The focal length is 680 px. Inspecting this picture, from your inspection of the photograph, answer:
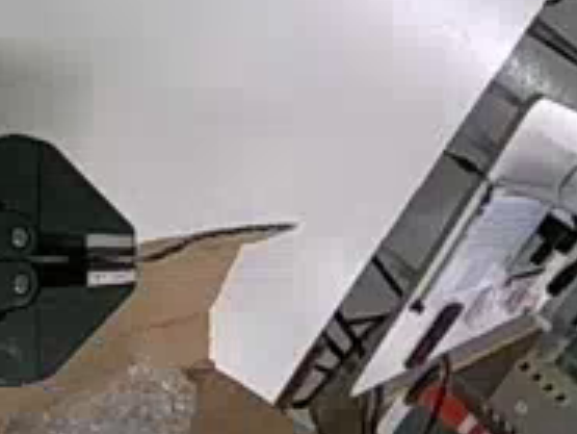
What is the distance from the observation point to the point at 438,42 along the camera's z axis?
436 mm

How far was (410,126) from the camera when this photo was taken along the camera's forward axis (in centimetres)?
47.4

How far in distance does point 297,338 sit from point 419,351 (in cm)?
77.3

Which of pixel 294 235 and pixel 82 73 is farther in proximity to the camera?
pixel 294 235

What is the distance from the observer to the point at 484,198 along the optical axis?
3.300 ft

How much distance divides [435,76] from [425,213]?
260.8 cm

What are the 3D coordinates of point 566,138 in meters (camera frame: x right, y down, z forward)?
(0.486, -0.139, 1.132)

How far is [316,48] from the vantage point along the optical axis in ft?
1.223

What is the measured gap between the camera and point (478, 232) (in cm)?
106.9

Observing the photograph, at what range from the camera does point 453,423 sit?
4647mm

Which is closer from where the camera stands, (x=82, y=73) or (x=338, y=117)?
(x=82, y=73)

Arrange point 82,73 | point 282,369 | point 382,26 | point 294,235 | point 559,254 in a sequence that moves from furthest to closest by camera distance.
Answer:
point 559,254, point 282,369, point 294,235, point 382,26, point 82,73

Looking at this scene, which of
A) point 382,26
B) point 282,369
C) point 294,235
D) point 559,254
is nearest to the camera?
point 382,26

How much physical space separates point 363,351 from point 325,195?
141.5 cm

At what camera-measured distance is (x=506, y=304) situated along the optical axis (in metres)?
1.526

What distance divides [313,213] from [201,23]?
17.7 cm

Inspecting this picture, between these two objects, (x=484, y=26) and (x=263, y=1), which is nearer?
(x=263, y=1)

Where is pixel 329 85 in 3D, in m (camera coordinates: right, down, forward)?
(0.025, -0.075, 0.396)

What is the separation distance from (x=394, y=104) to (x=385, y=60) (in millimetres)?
40

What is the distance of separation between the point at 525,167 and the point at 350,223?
670mm

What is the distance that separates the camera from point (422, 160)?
51.2cm

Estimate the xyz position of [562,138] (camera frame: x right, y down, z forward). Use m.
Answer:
(0.472, -0.137, 1.113)

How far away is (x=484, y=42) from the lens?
46.9 centimetres
